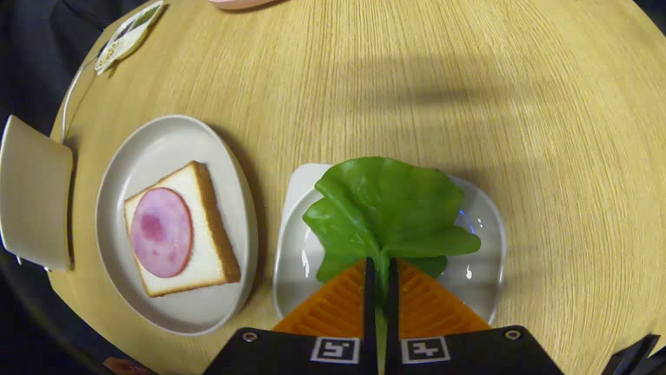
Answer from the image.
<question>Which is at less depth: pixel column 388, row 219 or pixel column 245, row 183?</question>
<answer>The closer one is pixel column 388, row 219.</answer>
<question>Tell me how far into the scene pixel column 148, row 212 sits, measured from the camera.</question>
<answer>It's roughly 0.205 metres from the lens.</answer>
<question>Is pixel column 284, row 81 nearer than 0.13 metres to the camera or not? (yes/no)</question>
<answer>No.</answer>
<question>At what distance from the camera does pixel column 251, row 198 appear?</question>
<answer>Looks like 0.196 metres.</answer>
